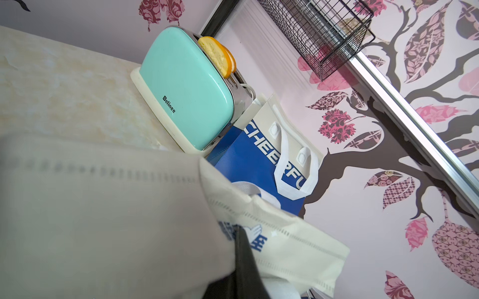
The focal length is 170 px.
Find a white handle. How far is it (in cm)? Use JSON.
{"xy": [287, 190], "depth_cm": 31.7}
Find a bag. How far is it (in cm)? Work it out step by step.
Pixel: (285, 173)
Edge pixels: (242, 131), (313, 187)
Size in the image = sqrt((313 - 242)**2 + (187 - 131)**2) = 90 px
True size ~ 17.9 cm
Depth = focal length * true size / size in the image = 170 * 17.9 / 90 = 33.8 cm
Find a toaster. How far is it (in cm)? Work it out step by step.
Pixel: (197, 102)
Edge pixels: (147, 51), (229, 128)
Size in the image = sqrt((229 - 147)**2 + (128 - 51)**2) = 112 px
True size ~ 25.0 cm
Depth = focal length * true size / size in the image = 170 * 25.0 / 112 = 37.9 cm
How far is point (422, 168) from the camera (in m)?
0.374
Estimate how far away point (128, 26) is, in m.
0.454
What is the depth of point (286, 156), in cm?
33.0
